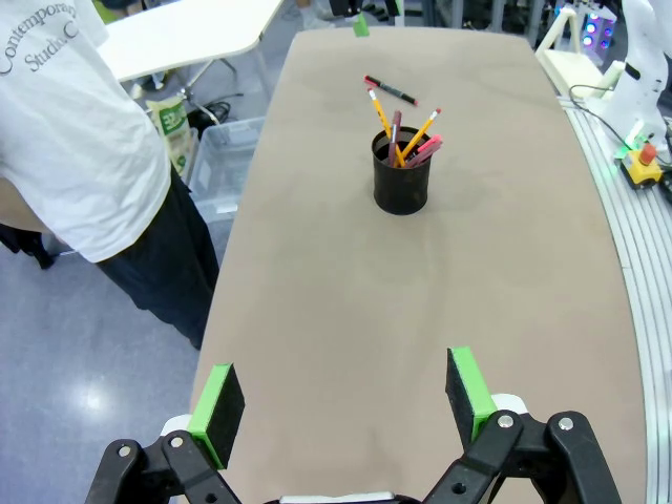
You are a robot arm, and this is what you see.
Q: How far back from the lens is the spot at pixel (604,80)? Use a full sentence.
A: From the viewpoint of this photo, the spot at pixel (604,80) is 86.1 centimeters away.
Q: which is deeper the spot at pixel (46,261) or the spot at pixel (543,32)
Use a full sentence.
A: Of the pair the spot at pixel (46,261) and the spot at pixel (543,32), the one farther out is the spot at pixel (543,32).
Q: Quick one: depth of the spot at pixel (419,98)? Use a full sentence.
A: The depth of the spot at pixel (419,98) is 68.6 centimeters.
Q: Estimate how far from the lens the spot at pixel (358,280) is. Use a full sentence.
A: The spot at pixel (358,280) lies at roughly 50.7 centimeters from the camera.
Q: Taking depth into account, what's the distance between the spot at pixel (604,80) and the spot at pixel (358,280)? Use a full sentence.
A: As the crow flies, the spot at pixel (604,80) to the spot at pixel (358,280) is 101.8 centimeters.
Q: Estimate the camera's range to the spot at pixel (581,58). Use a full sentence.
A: The spot at pixel (581,58) has a depth from the camera of 109.3 centimeters.
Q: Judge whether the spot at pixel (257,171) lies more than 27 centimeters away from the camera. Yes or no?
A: Yes
